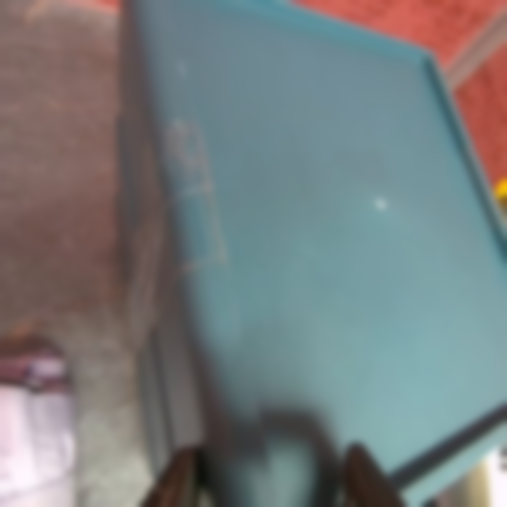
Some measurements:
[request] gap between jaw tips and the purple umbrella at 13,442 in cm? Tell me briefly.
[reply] About 18.0 centimeters.
